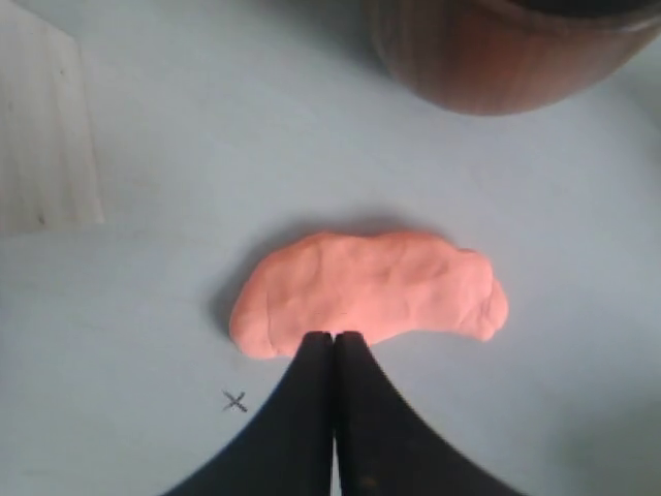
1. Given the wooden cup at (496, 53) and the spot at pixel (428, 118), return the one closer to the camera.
The wooden cup at (496, 53).
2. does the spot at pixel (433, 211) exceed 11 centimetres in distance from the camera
Yes.
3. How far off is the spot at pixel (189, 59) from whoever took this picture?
17.2 centimetres.
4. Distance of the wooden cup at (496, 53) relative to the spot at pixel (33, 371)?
17.7 centimetres.
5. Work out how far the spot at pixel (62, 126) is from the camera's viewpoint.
15.5 centimetres.
